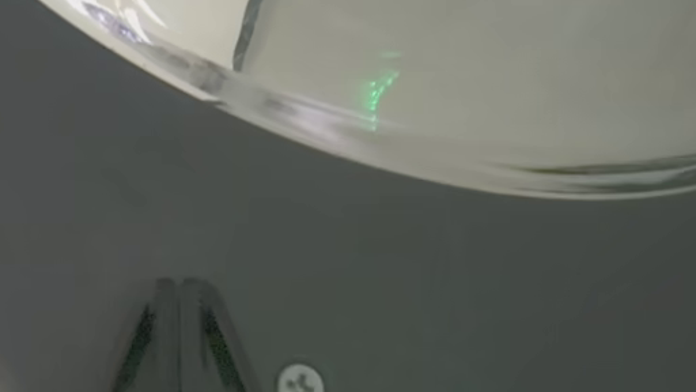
Is it more than 30 centimetres from the camera to the point at (331, 309)? Reply YES or NO.
NO

Is it more than 30 centimetres from the camera to the point at (589, 357)? Reply YES or NO.
NO

Is it more than 20 centimetres from the camera to the point at (258, 275)? Reply YES or NO.
NO

Is it more than 23 centimetres from the camera to the point at (596, 346)? Reply YES or NO.
NO

Is it more than 9 centimetres from the camera to the point at (439, 381)? Reply YES or NO.
YES

Is it more than 20 centimetres from the camera to the point at (275, 379)? Reply YES or NO.
NO

Find the distance between the point at (632, 353) and the camera. Answer in cm. No need to be exact.
~13 centimetres

